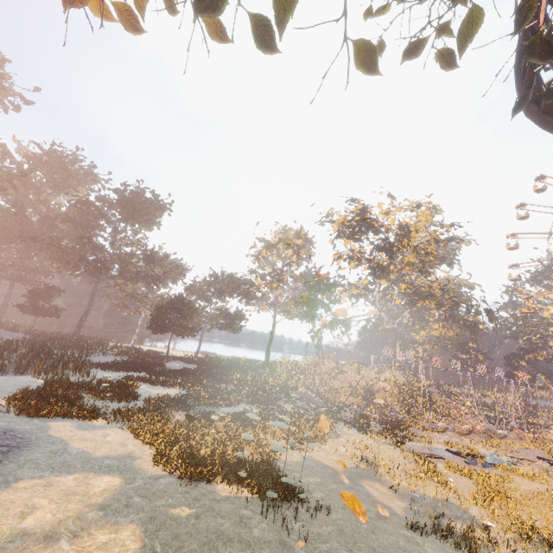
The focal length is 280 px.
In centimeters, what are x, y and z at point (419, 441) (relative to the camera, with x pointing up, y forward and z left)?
(-1305, 2192, -1134)

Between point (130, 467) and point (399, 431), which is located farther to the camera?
point (399, 431)

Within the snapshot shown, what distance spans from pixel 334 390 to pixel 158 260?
3395 centimetres

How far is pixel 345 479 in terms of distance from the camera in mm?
5617

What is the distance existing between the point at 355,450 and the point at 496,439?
25.3 meters

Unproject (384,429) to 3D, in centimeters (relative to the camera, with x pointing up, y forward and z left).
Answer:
(-1280, 2320, -910)

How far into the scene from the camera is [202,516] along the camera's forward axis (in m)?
7.07

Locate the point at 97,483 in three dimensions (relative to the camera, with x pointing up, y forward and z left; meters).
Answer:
(-5.74, 7.68, 4.98)

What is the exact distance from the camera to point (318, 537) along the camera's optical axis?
709cm

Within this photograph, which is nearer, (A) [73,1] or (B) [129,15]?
(A) [73,1]

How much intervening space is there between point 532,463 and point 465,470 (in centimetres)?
1146

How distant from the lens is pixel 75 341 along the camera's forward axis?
34844 millimetres

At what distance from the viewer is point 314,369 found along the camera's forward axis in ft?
141

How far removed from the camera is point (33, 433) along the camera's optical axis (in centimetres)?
998

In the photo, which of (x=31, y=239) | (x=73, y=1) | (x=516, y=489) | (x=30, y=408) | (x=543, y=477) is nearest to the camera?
(x=73, y=1)

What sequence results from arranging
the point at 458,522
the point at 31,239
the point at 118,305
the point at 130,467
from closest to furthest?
the point at 130,467 → the point at 458,522 → the point at 31,239 → the point at 118,305

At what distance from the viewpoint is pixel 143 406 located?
1516 cm

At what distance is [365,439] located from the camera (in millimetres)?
16703

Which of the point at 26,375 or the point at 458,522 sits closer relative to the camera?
the point at 458,522

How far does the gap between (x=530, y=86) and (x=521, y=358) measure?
204ft

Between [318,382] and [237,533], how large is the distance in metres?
35.6

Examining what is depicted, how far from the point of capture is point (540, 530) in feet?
34.0

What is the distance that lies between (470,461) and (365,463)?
11.4 metres
